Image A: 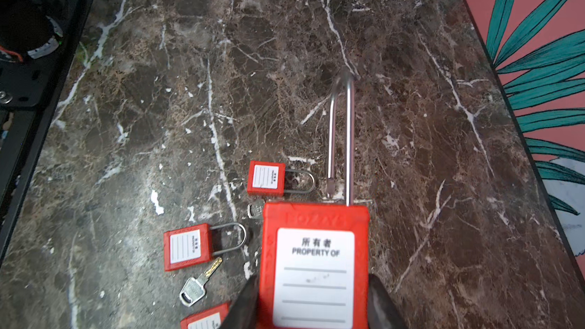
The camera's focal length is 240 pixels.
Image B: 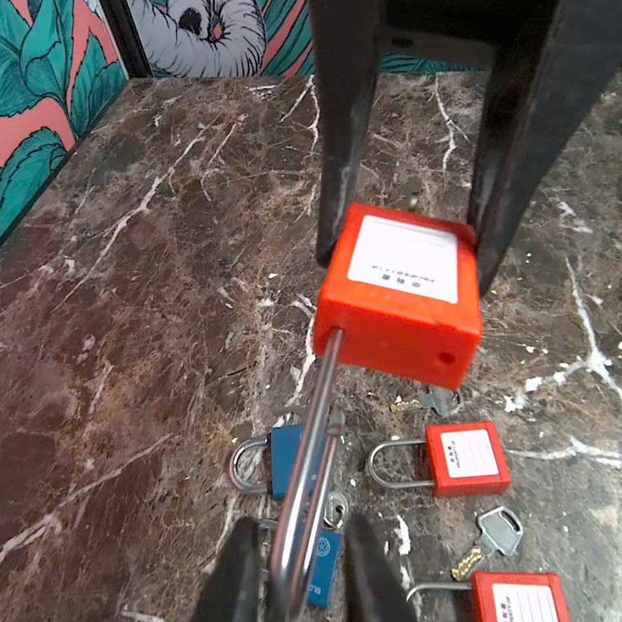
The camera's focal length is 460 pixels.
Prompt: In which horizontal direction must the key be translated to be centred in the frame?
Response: left

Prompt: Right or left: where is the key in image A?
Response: left

